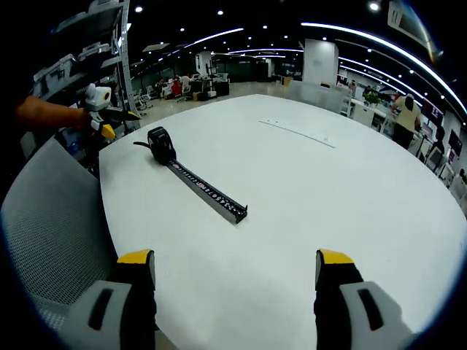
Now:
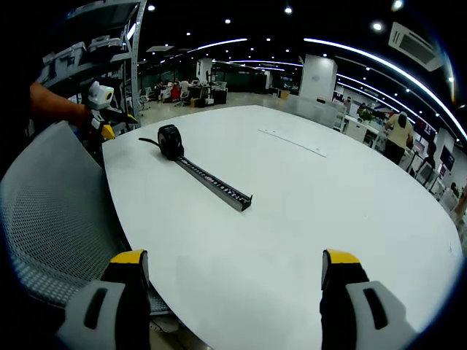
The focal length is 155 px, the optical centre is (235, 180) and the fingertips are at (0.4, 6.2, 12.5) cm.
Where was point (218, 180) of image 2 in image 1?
[211, 187]
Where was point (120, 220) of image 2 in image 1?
[110, 234]
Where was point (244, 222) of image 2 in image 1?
[240, 235]
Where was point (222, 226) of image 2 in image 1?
[214, 242]
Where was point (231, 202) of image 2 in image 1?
[225, 213]
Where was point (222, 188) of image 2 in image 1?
[214, 196]
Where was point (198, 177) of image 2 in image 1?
[190, 183]
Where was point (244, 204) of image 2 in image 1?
[239, 216]
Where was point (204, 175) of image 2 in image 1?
[196, 181]
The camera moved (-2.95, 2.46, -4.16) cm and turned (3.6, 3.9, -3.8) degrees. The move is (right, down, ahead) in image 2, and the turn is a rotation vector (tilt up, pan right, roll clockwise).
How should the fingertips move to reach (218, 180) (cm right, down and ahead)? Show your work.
In image 1: (211, 187)
Lens distortion: small
With the camera's turn undone = (211, 187) rotated by (-3.6, -3.9, 3.8) degrees = (199, 195)
Disparity in x = 199 - 218 = -19 px
Pixels from centre = 199 - 235 = -36 px
Depth = (focal length * move right - pixels from centre * move ahead) / disparity = (155 * (-2.95) - (-36) * (-4.16)) / (-19) = (-457.25 - 149.76) / (-19) = -607.01 / (-19) = 31.9 cm
Right of the camera = (x - centre x) * depth / focal length = (218 - 235) * 31.9 / 155 = -3.5 cm
Down from the camera = (y - centre y) * depth / focal length = (180 - 180) * 31.9 / 155 = 0.0 cm
Offset = (right, down, depth) - fingertips = (-3.5, 0.0, 31.9) - (0.4, 6.2, 12.5) = (-3.9, -6.2, 19.4) cm
Between the fingers? no
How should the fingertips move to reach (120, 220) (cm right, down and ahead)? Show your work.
In image 1: (110, 234)
Lens distortion: too large to triangulate
Depth by eye ≈ 21.8 cm
Right of the camera ≈ -21.2 cm
Down from the camera ≈ 7.4 cm
Offset = (right, down, depth) - fingertips = (-21.2, 7.4, 21.8) - (0.4, 6.2, 12.5) = (-21.6, 1.2, 9.3) cm
Between the fingers? no
